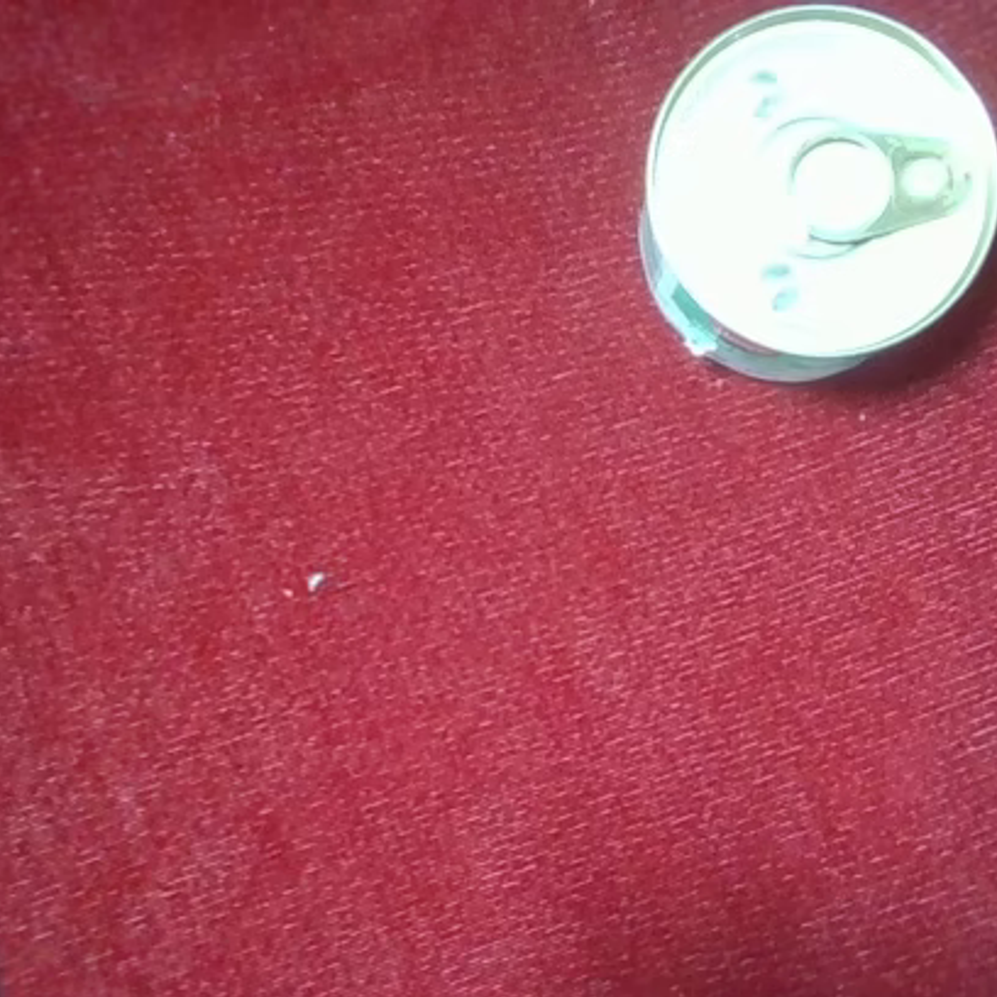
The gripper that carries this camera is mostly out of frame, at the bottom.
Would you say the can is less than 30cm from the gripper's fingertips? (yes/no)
Yes.
